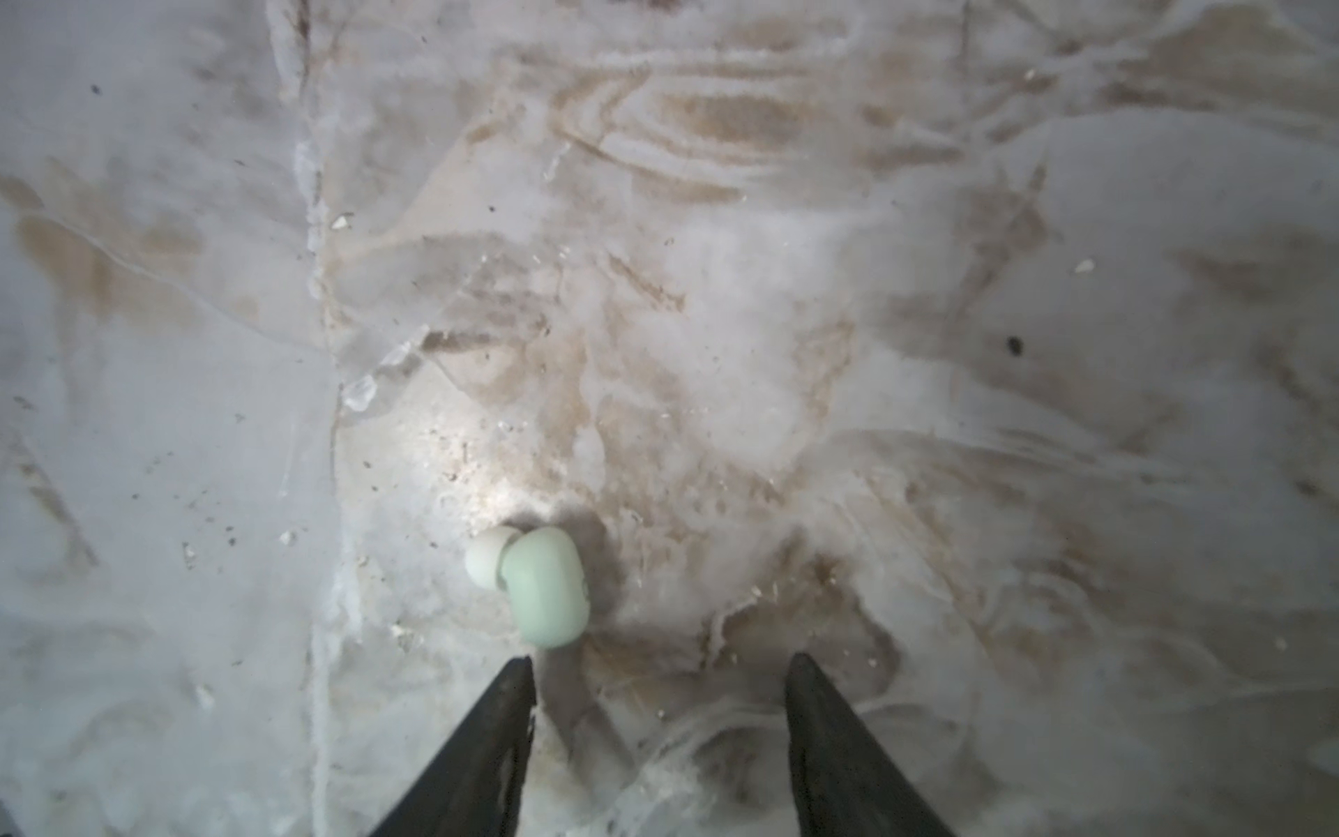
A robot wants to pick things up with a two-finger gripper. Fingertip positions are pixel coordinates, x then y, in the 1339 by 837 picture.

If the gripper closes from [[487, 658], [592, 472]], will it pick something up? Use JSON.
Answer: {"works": true}

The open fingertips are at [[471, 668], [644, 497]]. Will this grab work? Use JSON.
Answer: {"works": true}

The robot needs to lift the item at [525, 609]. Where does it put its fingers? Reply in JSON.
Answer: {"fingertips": [[487, 648], [607, 490]]}

